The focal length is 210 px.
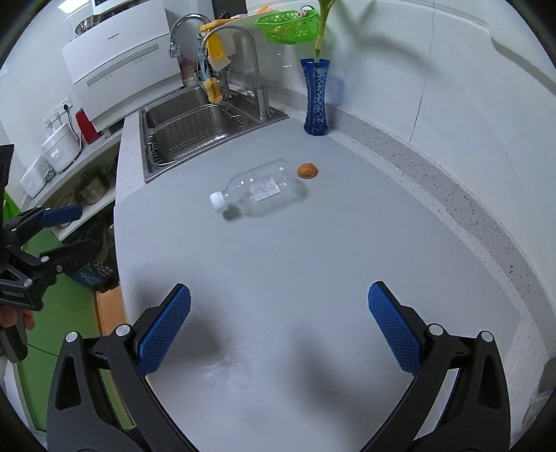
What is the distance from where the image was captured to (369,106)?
35.3 centimetres

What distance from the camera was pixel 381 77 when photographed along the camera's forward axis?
11.24 inches

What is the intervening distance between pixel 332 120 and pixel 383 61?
0.681 feet

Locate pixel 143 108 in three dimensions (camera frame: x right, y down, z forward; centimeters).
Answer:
(-69.9, -60.4, 82.4)

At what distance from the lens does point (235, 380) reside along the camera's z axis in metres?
0.19

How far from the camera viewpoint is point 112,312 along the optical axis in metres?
1.03

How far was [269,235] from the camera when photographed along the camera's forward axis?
1.004 ft

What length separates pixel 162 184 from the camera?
1.325ft

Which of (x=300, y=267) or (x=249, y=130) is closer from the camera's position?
(x=300, y=267)

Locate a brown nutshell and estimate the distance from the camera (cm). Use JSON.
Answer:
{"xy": [308, 171], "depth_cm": 36.3}

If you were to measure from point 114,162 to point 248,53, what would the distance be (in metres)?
1.15

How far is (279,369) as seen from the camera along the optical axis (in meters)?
0.20

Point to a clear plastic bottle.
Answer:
[264,190]

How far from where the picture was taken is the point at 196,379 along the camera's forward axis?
19.3cm

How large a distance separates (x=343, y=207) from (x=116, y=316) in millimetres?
1498

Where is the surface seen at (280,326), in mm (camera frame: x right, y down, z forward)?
(2, 118, 230)

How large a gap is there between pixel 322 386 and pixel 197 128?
82.7 cm

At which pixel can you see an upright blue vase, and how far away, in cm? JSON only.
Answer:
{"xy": [316, 97], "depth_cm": 38.3}

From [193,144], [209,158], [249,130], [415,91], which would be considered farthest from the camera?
[193,144]

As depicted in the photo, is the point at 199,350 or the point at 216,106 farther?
the point at 216,106

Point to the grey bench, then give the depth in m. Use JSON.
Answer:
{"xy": [313, 261], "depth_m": 0.276}
